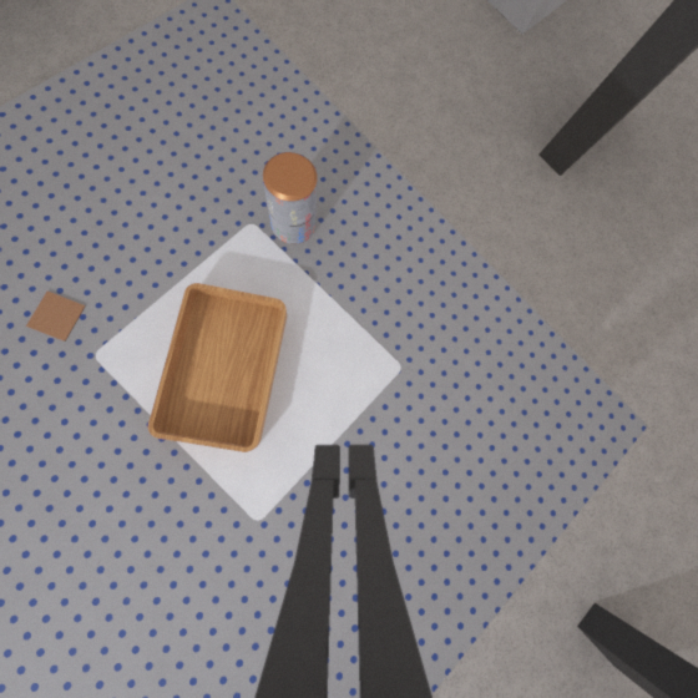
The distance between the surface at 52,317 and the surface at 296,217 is 35.5 centimeters.
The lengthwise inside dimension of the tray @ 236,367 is 19.5 centimeters.
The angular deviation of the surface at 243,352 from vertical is 90 deg.
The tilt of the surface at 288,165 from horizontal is 0 deg.
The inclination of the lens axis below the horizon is 78 deg.
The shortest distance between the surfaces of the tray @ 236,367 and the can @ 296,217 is 9.6 centimeters.
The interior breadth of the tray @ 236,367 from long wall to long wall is 12.5 centimeters.
